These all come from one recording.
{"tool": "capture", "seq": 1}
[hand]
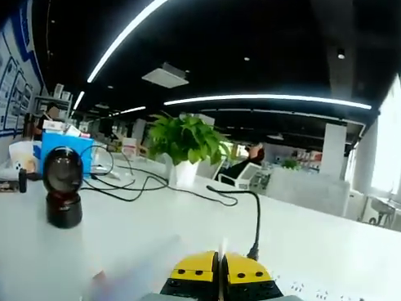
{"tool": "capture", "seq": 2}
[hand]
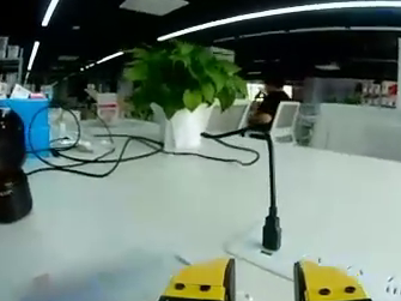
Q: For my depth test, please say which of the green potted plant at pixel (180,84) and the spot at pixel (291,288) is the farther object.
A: The green potted plant at pixel (180,84)
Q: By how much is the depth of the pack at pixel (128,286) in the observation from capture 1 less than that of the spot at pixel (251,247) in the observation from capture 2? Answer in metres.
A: 0.096 meters
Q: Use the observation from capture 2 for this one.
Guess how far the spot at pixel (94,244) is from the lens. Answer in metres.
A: 0.240 meters
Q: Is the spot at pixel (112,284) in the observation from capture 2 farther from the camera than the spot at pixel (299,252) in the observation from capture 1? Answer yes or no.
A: No
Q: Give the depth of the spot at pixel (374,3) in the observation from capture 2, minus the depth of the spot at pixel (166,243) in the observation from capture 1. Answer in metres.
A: 2.268 meters
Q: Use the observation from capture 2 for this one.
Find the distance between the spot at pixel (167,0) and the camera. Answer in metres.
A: 3.550 meters
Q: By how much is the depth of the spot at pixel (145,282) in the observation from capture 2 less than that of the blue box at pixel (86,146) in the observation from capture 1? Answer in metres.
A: 0.366 meters
